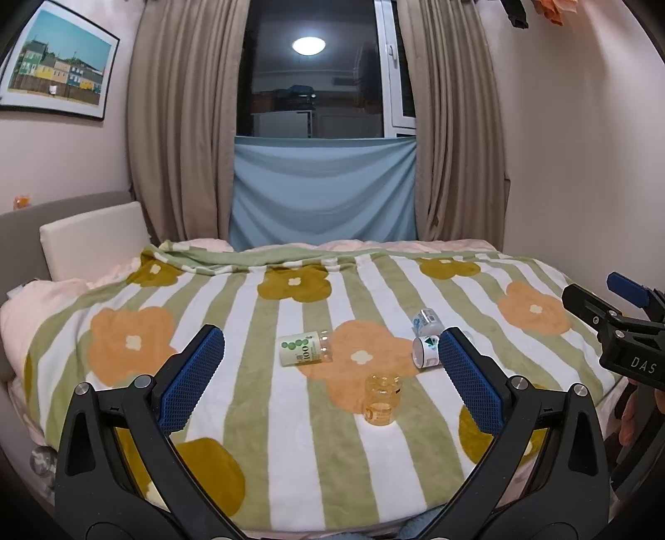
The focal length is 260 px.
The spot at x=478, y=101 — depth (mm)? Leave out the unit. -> 1103
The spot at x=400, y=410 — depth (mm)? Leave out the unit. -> 357
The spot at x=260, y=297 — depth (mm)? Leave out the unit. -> 743
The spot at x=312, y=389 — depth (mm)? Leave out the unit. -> 413
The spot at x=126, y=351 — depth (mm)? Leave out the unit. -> 402
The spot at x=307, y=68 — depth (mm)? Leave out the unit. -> 1215
